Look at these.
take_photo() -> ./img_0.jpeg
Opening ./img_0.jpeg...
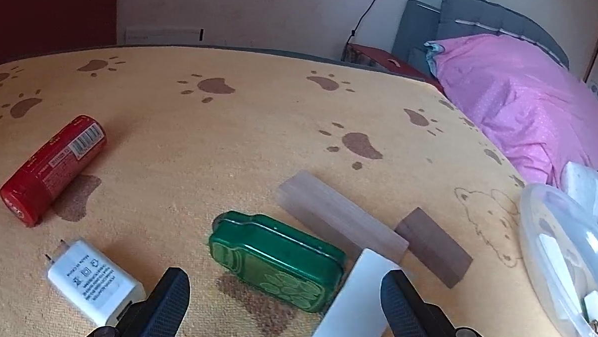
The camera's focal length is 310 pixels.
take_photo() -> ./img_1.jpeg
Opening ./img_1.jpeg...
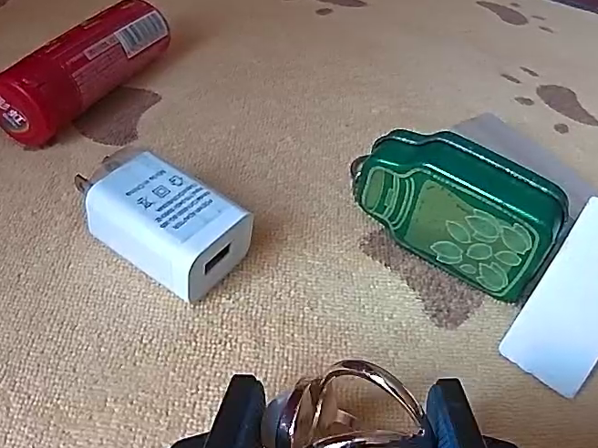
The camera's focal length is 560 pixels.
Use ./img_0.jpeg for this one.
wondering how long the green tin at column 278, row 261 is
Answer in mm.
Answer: 66
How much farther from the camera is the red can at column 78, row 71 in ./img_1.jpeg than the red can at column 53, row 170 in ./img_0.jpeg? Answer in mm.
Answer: 35
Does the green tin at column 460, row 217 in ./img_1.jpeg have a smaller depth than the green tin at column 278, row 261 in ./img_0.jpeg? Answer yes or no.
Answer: no
